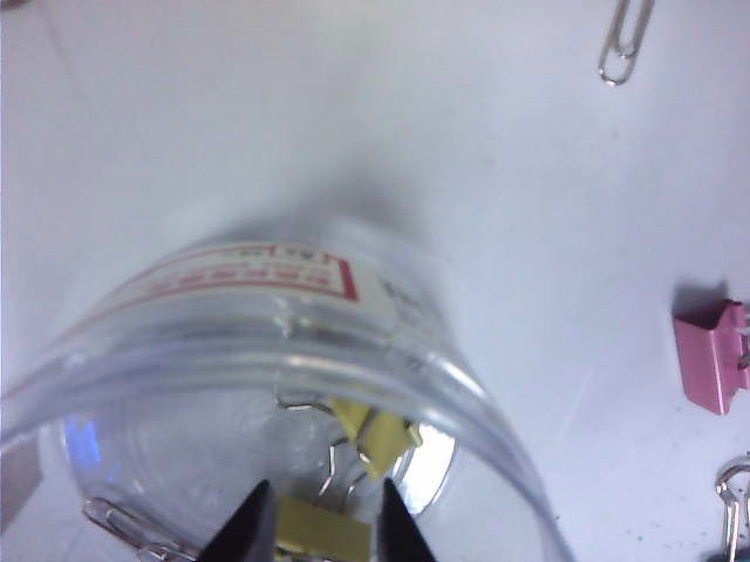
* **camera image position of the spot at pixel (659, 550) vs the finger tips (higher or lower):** Lower.
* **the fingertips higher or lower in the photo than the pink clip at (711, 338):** Lower.
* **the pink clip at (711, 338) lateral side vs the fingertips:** Right.
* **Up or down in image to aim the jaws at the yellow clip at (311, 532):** Down.
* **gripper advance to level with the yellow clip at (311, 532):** 0.7in.
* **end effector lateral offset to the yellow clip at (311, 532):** 0.4in left.
